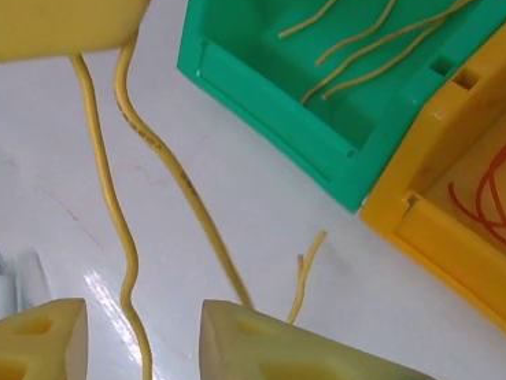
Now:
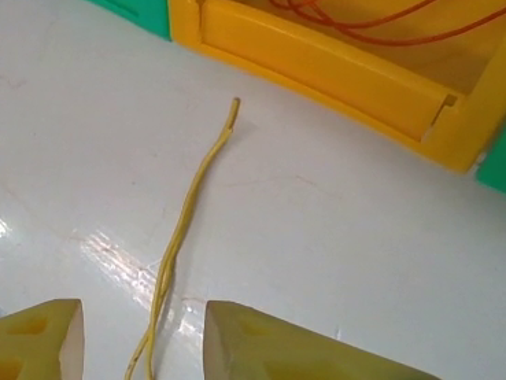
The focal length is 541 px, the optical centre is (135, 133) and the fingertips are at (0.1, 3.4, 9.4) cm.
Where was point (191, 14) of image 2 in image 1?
[397, 209]
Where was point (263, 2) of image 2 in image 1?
[448, 201]
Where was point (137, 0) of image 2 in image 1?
[334, 169]
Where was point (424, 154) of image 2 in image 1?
out of view
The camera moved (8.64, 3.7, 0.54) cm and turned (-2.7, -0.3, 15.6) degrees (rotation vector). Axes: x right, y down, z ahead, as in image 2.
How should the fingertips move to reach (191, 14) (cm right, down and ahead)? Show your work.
Match in image 1: (397, 209)
Lens distortion: small
Corrected for the turn = (397, 209) rotated by (2.7, 0.3, -15.6) degrees = (407, 110)
Disparity in x = 407 − 191 = 216 px
Pixels from centre = 407 − 135 = 272 px
Depth = (focal length × move right − pixels from centre × move ahead) ÷ disparity = (541 × 8.64 − 272 × 0.54) ÷ 216 = (4674.24 − 146.88) ÷ 216 = 4527.36 ÷ 216 = 21.0 cm
Right of the camera = (x − centre x) × depth ÷ focal length = (191 − 135) × 21.0 ÷ 541 = 2.2 cm
Down from the camera = (y − centre y) × depth ÷ focal length = (14 − 133) × 21.0 ÷ 541 = -4.6 cm
From the fingertips = (right, down, depth) − fingertips = (2.2, -4.6, 21.0) − (0.1, 3.4, 9.4) = (2.1, -8.0, 11.6) cm
Between the fingers? no
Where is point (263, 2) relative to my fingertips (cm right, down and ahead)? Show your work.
Match in image 1: (448, 201)
Lens distortion: small
Corrected for the turn = (448, 201) rotated by (2.7, 0.3, -15.6) degrees = (455, 89)
Disparity in x = 455 − 263 = 192 px
Pixels from centre = 455 − 135 = 320 px
Depth = (focal length × move right − pixels from centre × move ahead) ÷ disparity = (541 × 8.64 − 320 × 0.54) ÷ 192 = (4674.24 − 172.8) ÷ 192 = 4501.44 ÷ 192 = 23.4 cm
Right of the camera = (x − centre x) × depth ÷ focal length = (263 − 135) × 23.4 ÷ 541 = 5.5 cm
Down from the camera = (y − centre y) × depth ÷ focal length = (2 − 133) × 23.4 ÷ 541 = -5.7 cm
From the fingertips = (right, down, depth) − fingertips = (5.5, -5.7, 23.4) − (0.1, 3.4, 9.4) = (5.4, -9.1, 14.0) cm
Between the fingers? no
